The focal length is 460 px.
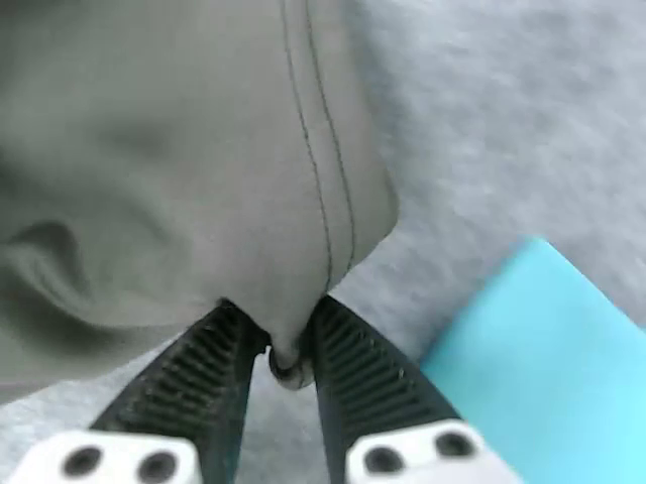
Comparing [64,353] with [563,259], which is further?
[563,259]

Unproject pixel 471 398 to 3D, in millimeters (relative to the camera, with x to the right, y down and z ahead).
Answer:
(66, 69, 196)

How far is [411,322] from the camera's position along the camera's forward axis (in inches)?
8.02

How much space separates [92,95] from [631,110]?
0.21 m

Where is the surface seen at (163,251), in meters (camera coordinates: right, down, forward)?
(-0.049, 0.005, 0.145)

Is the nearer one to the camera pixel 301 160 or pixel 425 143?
pixel 301 160

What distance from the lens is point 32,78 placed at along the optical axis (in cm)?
14.7

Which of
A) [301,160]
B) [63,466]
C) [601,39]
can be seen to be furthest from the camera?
[601,39]

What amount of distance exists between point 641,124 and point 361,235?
0.14 meters

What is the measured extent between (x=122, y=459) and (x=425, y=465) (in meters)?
0.05

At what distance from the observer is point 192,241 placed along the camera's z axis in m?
0.14

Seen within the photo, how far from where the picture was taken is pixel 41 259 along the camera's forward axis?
14.6 cm

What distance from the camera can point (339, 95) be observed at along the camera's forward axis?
0.474 ft

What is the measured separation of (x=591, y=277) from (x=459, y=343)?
0.228ft

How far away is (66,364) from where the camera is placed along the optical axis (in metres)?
0.15

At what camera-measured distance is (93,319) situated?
0.494ft

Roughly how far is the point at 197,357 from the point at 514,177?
6.10 inches

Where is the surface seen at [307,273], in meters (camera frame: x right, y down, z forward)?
(-0.003, 0.012, 0.139)

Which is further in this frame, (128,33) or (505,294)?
(505,294)

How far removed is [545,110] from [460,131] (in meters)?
0.04

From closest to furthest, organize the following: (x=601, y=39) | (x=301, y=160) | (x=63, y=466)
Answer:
(x=63, y=466) < (x=301, y=160) < (x=601, y=39)

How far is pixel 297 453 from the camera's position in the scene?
8.24 inches

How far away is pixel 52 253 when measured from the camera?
0.485 ft
